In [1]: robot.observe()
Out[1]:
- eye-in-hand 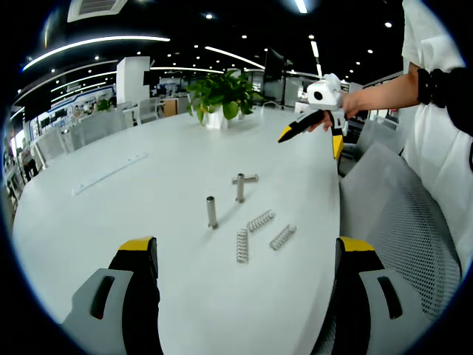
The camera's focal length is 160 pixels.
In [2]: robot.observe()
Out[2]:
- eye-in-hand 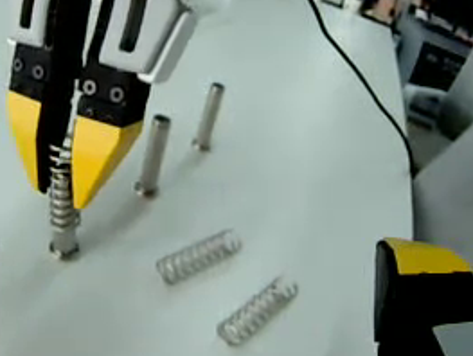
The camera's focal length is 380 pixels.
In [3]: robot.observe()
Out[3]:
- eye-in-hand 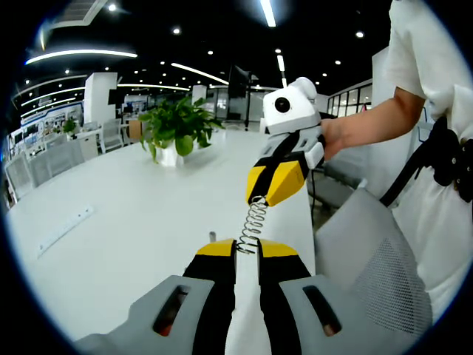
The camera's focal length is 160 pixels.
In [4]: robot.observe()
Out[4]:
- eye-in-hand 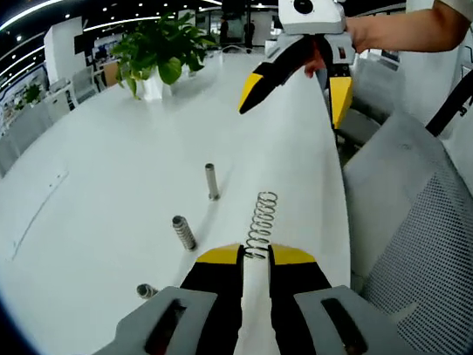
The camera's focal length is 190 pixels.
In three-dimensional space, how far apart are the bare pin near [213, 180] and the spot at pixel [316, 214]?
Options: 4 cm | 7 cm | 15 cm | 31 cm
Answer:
15 cm
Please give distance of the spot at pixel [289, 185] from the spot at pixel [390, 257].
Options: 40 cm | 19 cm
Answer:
19 cm
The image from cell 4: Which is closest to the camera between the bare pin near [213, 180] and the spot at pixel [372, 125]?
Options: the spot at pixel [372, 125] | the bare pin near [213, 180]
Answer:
the bare pin near [213, 180]
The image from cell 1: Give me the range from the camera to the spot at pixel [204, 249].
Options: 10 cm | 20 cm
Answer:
20 cm
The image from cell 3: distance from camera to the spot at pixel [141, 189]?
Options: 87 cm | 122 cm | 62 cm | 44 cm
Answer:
44 cm
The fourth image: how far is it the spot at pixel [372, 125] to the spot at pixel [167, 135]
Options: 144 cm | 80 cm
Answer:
144 cm
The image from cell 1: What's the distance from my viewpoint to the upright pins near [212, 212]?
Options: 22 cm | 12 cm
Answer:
22 cm
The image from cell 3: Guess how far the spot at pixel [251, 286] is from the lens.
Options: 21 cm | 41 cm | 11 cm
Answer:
21 cm
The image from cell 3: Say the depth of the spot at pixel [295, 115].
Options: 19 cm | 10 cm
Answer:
19 cm
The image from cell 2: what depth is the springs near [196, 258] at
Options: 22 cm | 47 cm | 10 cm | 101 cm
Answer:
22 cm
